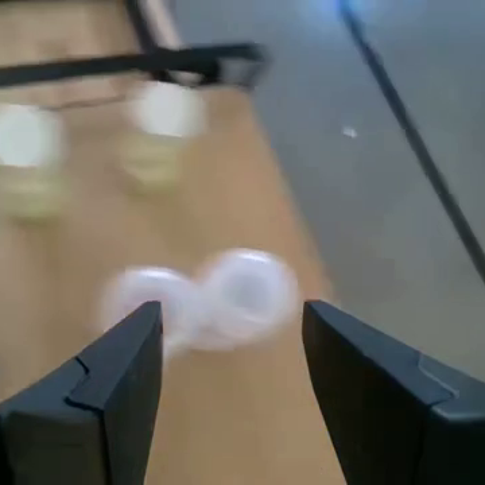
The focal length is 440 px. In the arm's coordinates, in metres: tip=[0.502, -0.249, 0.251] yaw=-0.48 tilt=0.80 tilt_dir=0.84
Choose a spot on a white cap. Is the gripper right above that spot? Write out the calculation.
White cap: pixel (167, 107)
Going straight down, the gripper lands at: (164, 368)
Error right in the picture ≈ -0.014 m
Error up in the picture ≈ 0.094 m
Picture right, in the arm's axes = (cos(yaw), sin(yaw)) = (cos(-0.48), sin(-0.48)) = (0.887, -0.462)
Picture up, in the arm's axes = (-sin(yaw), cos(yaw)) = (0.462, 0.887)
Move = error right × picture right + error up × picture up = -0.014 × (0.887, -0.462) + 0.094 × (0.462, 0.887) = (0.031, 0.090) m
Target = tip + move = (0.502, -0.249) + (0.031, 0.090) = (0.533, -0.159) m
Length of the move = √(0.031² + 0.090²) = 0.095 m
Lined up (within 0.02 m)? 0.095 ≥ 0.02, so no
